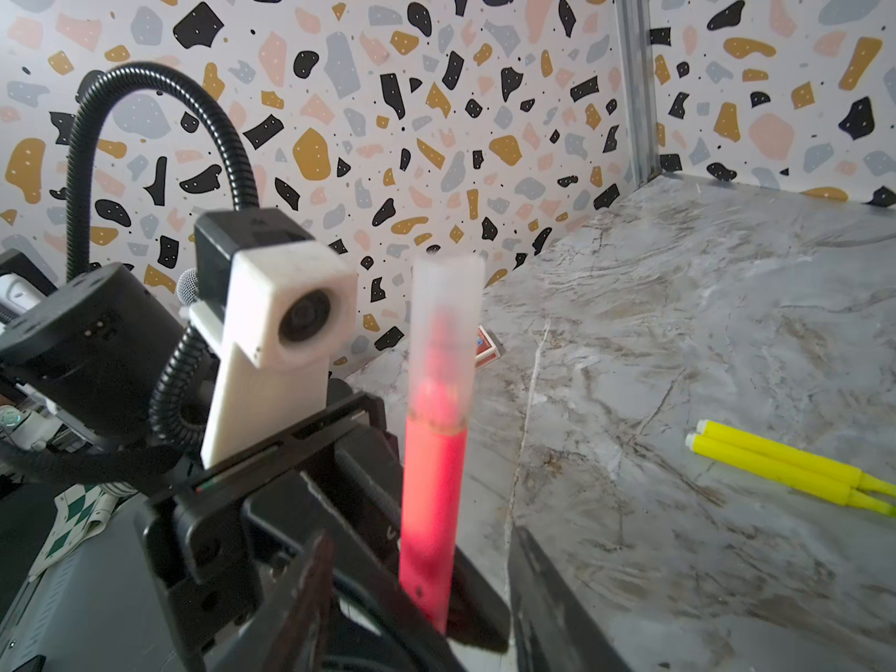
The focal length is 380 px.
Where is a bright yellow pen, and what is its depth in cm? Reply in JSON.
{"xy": [773, 470], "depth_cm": 29.4}
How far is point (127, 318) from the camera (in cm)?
16.0
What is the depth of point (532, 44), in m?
0.588
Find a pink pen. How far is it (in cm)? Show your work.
Location: (437, 505)
Edges: (405, 439), (465, 445)
Size in pixels = sqrt((465 - 405)^2 + (445 - 439)^2) = 60 px
Physical size: about 1.4 cm
Distance from the camera = focal length * physical size / size in pixels = 380 * 1.4 / 60 = 8.9 cm
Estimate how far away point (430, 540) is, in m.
0.094
